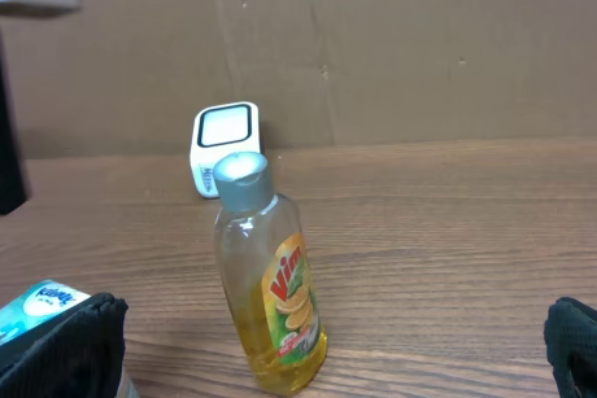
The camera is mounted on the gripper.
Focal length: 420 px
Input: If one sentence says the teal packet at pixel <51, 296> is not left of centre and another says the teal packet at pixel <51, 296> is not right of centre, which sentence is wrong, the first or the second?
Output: the first
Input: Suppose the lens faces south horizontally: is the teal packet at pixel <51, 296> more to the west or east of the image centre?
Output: east
